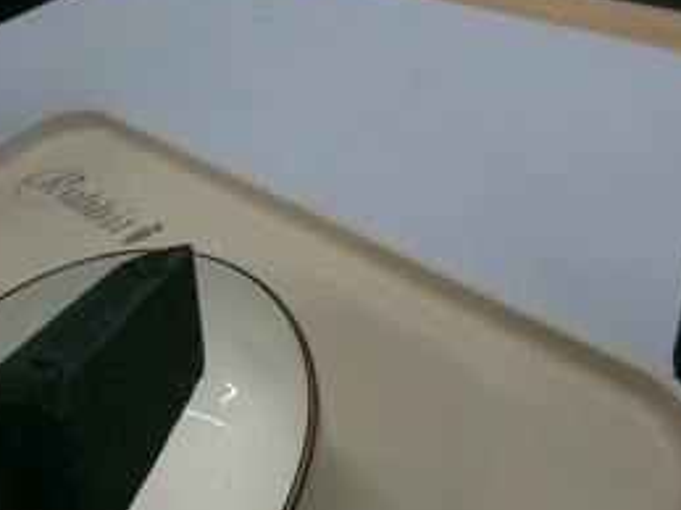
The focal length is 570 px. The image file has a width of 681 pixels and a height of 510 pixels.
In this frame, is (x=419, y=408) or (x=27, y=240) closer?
(x=419, y=408)

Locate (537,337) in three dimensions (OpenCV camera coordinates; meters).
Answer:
(0.072, 0.030, 0.205)

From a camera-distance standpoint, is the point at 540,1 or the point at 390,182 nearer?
the point at 390,182

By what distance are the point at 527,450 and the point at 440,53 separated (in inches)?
10.32

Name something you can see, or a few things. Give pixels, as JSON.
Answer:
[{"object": "bowl", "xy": [240, 424]}]

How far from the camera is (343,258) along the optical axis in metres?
0.25

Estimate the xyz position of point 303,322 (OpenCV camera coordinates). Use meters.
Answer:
(-0.014, 0.027, 0.231)

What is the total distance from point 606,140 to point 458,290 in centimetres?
12.8

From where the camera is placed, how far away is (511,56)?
34.5 cm

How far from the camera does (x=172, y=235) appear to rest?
278mm

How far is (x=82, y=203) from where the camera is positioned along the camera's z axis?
0.30 m

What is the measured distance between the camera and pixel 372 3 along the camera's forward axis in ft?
1.39

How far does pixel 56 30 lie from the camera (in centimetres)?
46.4

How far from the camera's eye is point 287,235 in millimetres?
266

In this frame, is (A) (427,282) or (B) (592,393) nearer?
(B) (592,393)

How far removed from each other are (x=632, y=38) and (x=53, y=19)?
0.45 metres

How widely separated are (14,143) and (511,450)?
0.32 meters

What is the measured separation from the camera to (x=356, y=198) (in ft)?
0.91
